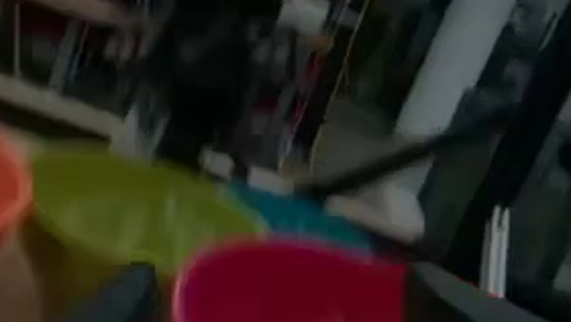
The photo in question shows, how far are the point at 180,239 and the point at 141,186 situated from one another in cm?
5.5

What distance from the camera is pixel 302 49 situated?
2.900 m

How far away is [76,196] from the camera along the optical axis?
495 mm

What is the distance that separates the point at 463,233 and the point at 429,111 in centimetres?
408.2

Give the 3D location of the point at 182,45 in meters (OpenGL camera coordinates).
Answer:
(-0.091, 0.100, -0.574)

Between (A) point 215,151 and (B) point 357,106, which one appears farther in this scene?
(B) point 357,106

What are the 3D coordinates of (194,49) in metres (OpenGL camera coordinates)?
(-0.078, 0.094, -0.559)

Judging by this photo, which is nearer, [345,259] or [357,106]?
[345,259]

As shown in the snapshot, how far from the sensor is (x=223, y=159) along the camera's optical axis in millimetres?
784

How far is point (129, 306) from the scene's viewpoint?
0.273ft

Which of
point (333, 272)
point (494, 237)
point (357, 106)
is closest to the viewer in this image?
point (333, 272)

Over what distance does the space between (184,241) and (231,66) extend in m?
0.158

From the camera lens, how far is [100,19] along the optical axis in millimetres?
2785

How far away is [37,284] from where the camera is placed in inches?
16.63

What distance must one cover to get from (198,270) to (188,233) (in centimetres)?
18.2

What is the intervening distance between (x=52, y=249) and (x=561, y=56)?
592 mm

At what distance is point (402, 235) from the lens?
0.871 meters

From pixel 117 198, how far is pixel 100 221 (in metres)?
0.025

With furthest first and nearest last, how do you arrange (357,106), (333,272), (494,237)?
(357,106), (494,237), (333,272)

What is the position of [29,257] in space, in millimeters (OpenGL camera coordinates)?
(-163, -61, -405)

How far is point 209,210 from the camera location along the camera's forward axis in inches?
20.49

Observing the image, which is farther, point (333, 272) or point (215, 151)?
point (215, 151)

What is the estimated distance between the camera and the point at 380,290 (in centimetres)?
42.7
